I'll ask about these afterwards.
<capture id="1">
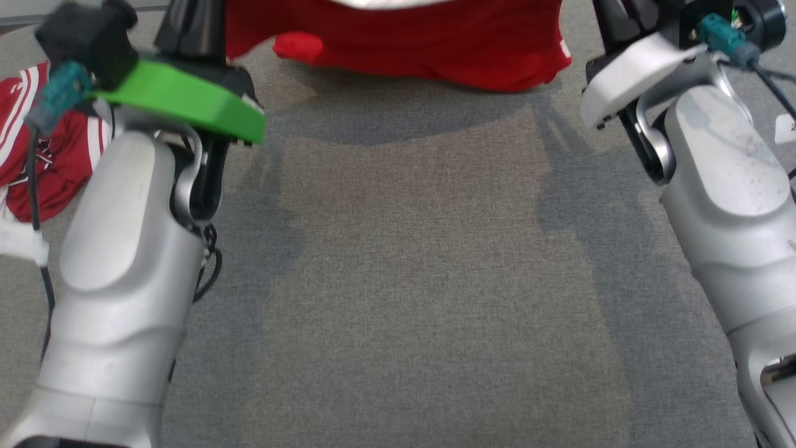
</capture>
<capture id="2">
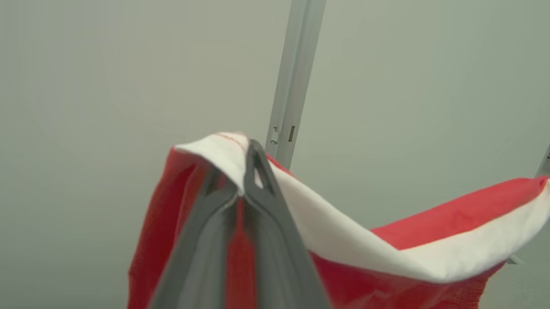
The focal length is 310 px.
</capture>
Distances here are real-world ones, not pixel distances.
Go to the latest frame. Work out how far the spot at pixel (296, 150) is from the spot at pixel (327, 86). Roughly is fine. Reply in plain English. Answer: Taking depth into account, the spot at pixel (296, 150) and the spot at pixel (327, 86) are 5 inches apart.
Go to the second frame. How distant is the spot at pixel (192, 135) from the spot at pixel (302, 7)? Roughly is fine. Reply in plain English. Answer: The segment joining the spot at pixel (302, 7) and the spot at pixel (192, 135) has a length of 11 inches.
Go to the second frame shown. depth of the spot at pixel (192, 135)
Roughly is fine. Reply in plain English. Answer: The spot at pixel (192, 135) is at a depth of 20 inches.
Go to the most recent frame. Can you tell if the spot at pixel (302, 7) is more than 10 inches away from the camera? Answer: yes
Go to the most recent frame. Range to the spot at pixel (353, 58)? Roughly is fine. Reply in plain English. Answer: In camera coordinates, the spot at pixel (353, 58) has a depth of 24 inches.
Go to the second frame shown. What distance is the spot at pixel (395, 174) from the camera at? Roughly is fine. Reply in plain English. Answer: The spot at pixel (395, 174) lies at roughly 31 inches from the camera.
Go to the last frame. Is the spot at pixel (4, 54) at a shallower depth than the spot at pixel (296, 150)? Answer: yes
